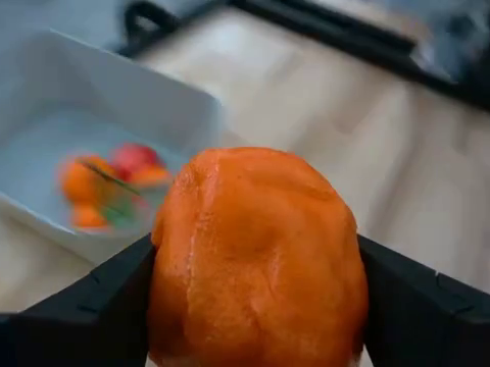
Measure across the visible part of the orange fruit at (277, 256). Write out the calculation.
Physical span ≈ 5.1 cm
Edge pixels: (156, 256), (359, 256)
Apparent span = 359 - 156 = 203 px
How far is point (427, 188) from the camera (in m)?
0.318
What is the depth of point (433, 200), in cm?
31.0
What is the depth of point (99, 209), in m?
0.237
